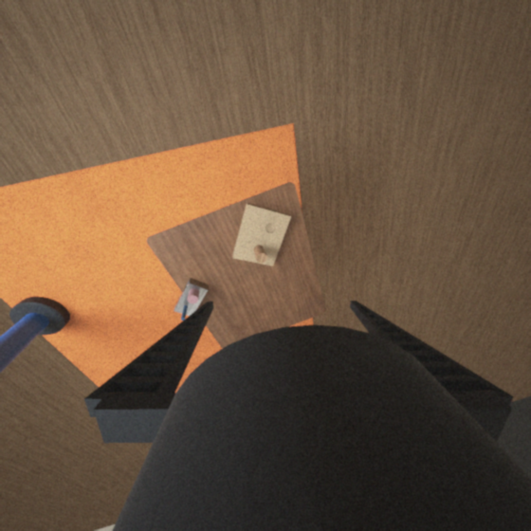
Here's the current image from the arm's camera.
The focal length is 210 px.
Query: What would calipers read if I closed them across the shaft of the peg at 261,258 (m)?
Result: 0.022
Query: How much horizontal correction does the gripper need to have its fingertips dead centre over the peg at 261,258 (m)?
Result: 0.107
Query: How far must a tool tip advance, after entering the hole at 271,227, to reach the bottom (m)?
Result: 0.005
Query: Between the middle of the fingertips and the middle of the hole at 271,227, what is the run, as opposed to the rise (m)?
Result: 0.078
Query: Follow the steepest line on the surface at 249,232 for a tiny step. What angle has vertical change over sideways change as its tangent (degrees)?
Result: 0
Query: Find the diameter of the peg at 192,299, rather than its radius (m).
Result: 0.022
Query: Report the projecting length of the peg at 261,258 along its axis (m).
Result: 0.040
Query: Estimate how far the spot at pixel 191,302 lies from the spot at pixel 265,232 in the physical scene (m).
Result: 0.212
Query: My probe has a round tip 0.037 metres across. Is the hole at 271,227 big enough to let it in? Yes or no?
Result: no
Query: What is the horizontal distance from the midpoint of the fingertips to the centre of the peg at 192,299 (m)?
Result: 0.227
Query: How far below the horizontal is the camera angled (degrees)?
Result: 59
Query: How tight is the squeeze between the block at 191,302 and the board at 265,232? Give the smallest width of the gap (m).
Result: 0.094
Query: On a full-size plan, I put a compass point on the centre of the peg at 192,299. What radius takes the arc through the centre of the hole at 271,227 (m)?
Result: 0.218
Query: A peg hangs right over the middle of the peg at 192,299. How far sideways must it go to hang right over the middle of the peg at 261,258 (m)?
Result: 0.171
